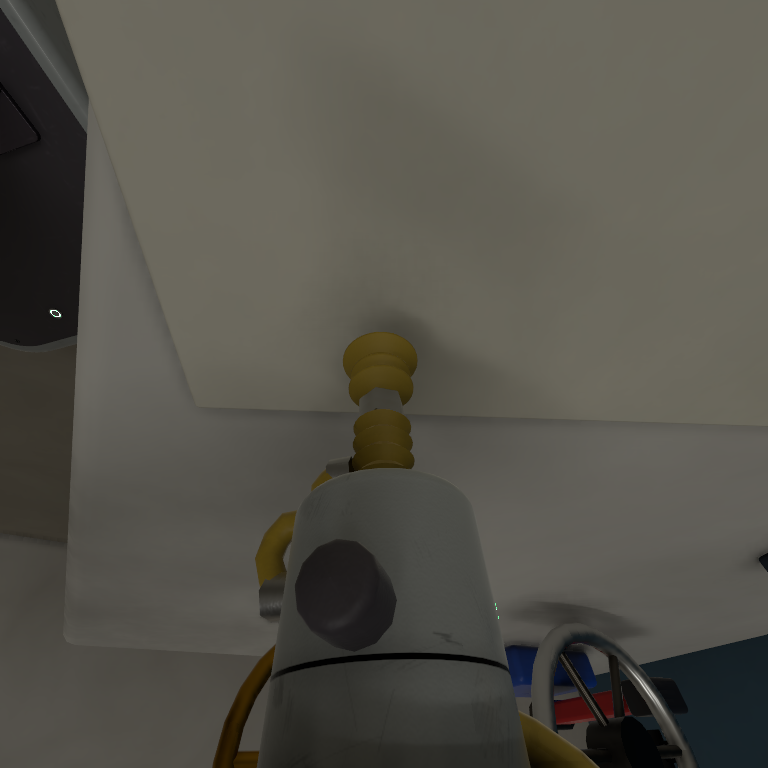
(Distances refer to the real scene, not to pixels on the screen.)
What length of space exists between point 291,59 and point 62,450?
1.724 meters

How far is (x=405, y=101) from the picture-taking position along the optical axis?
0.332ft

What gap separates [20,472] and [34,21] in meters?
1.583

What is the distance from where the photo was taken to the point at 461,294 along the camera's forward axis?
0.469ft

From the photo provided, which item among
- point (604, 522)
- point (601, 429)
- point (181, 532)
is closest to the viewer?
point (601, 429)

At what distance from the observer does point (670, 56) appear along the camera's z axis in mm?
98

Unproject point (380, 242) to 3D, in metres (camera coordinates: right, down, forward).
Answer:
(-0.001, -0.048, 0.127)

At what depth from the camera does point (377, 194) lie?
4.60 inches

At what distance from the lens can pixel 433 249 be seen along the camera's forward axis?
130 millimetres

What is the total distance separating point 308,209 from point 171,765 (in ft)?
7.617

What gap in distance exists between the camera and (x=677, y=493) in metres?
0.277

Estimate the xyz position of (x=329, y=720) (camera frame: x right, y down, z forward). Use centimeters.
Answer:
(-0.7, 4.2, 4.6)

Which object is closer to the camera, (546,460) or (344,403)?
(344,403)

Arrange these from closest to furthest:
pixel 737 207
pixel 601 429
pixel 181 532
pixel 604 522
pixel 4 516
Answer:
1. pixel 737 207
2. pixel 601 429
3. pixel 181 532
4. pixel 604 522
5. pixel 4 516

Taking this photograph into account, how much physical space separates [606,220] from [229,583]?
39.9 centimetres

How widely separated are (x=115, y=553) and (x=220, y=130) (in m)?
0.328

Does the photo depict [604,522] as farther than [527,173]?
Yes

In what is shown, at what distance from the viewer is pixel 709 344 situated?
0.167 m

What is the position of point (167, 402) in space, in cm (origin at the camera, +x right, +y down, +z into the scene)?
(-10.8, 0.9, 18.5)

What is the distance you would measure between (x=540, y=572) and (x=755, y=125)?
378 mm

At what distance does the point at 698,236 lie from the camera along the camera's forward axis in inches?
5.19

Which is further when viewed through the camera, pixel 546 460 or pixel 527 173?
pixel 546 460

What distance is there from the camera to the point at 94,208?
12.7 cm
